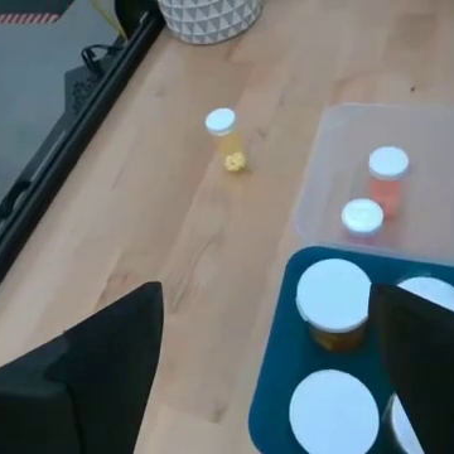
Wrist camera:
Judging by the picture, is the gripper right of the pink-orange medicine bottle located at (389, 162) or left of it? left
Imagine sliding the pink-orange medicine bottle located at (389, 162) to where the white cap located at (333, 404) is: how far left/right, up/down and forward/back does it go, by the camera's axes? (Unit: millimetres) left by 58 mm, down by 138 mm, back by 76 mm
